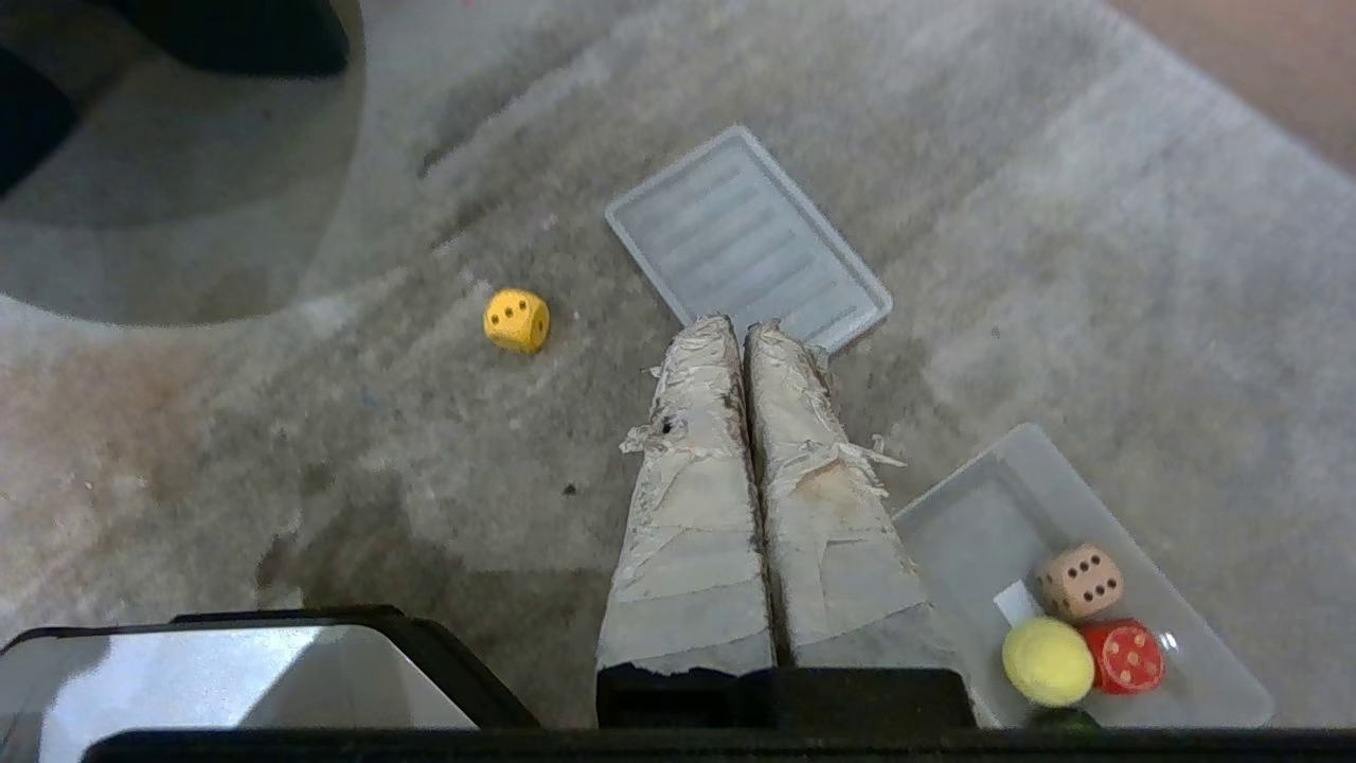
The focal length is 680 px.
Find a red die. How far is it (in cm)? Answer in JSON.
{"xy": [1125, 656], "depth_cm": 51.7}
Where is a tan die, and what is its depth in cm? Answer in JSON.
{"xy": [1081, 579], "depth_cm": 53.7}
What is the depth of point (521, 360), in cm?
69.6
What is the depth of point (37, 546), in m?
0.69
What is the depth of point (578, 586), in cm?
62.7
